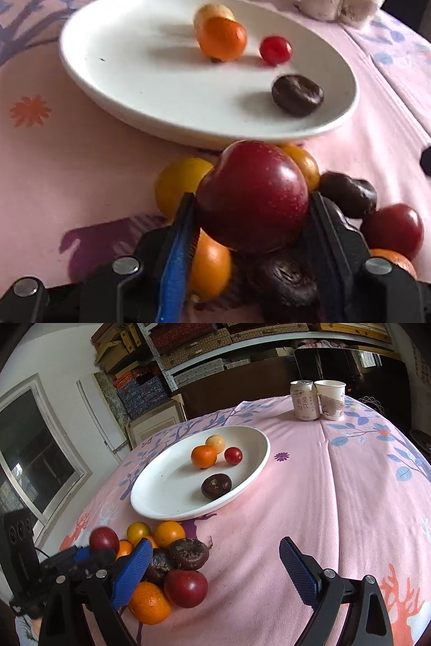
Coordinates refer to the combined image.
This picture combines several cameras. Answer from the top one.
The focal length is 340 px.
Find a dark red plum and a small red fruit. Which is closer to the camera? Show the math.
Dark red plum: at (253, 197), depth: about 9.8 cm
Small red fruit: at (275, 49), depth: about 31.5 cm
Comparison: 9.8 < 31.5
Closer to the camera: dark red plum
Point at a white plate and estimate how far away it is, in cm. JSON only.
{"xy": [123, 75], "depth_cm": 25.5}
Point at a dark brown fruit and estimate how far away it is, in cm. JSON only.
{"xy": [298, 94], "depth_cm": 25.7}
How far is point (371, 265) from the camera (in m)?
0.076
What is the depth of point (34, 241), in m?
0.140
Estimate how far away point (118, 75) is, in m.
0.254
